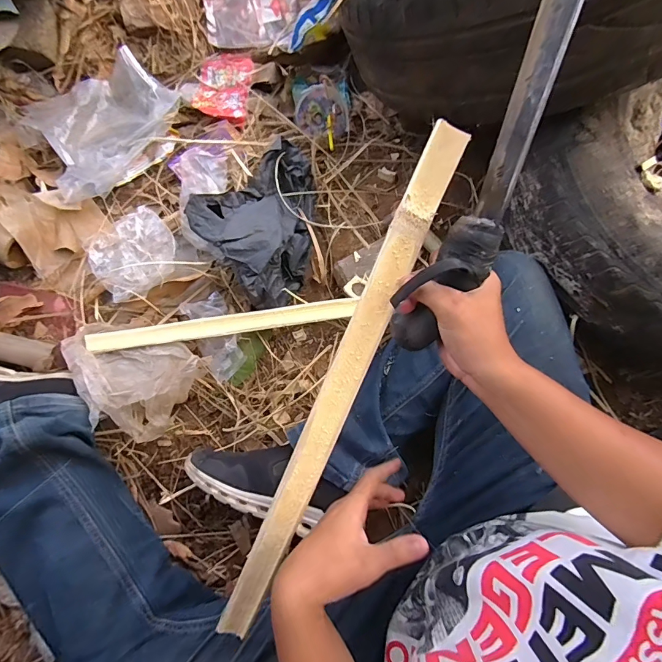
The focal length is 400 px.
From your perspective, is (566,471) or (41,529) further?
(41,529)

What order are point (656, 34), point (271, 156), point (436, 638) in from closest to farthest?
1. point (436, 638)
2. point (656, 34)
3. point (271, 156)

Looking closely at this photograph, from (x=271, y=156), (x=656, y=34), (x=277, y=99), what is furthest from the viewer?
(x=277, y=99)

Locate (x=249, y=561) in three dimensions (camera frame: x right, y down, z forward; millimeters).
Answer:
(-81, 228, 397)

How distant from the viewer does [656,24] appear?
15.30 inches

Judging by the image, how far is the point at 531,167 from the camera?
520 millimetres

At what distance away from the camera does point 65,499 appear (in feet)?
1.688

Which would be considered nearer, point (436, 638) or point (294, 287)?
point (436, 638)

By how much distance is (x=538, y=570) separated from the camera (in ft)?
0.947

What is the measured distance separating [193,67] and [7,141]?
1.219 ft

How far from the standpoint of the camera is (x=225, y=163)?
0.689m

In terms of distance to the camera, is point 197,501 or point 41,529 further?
point 197,501

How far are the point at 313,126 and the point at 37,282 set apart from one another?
1.799 ft

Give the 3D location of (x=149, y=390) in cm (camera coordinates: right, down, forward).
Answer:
(-26.5, 8.7, 58.4)

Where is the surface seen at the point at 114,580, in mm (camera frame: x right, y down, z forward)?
(-256, 295, 473)

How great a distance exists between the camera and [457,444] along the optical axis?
512mm

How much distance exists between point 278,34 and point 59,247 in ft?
1.919

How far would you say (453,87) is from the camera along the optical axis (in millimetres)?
490

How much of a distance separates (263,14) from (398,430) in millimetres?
826

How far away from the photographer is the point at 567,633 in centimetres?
25.7

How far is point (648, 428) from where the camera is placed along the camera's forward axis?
0.627 m

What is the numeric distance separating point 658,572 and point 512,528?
4.84 inches

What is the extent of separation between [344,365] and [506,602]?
0.225 m
